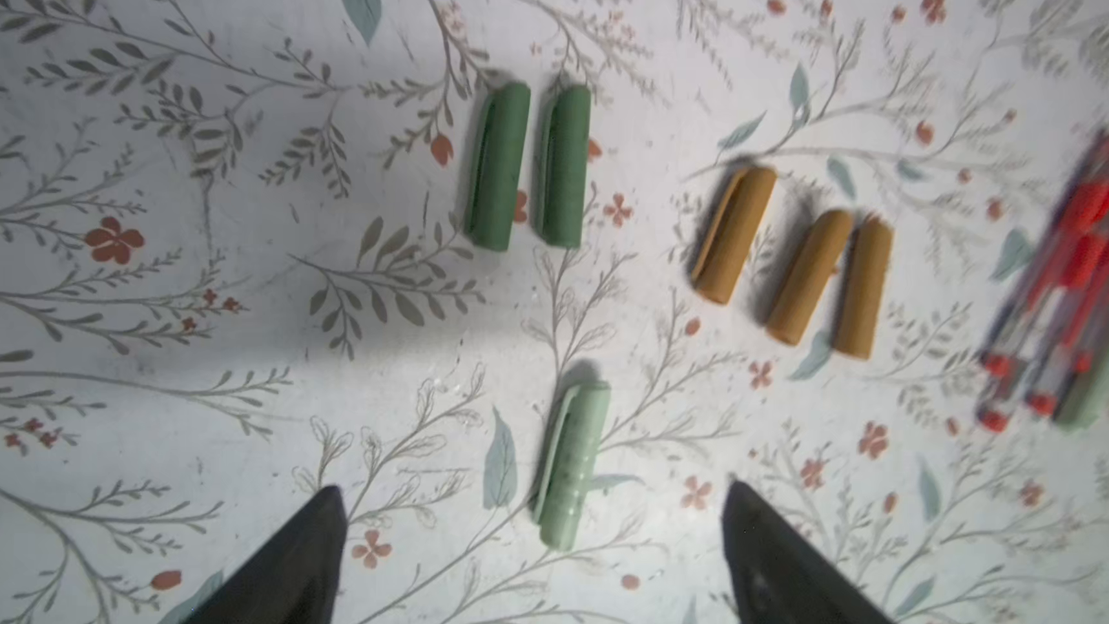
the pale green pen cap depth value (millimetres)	158
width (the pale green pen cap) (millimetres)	20
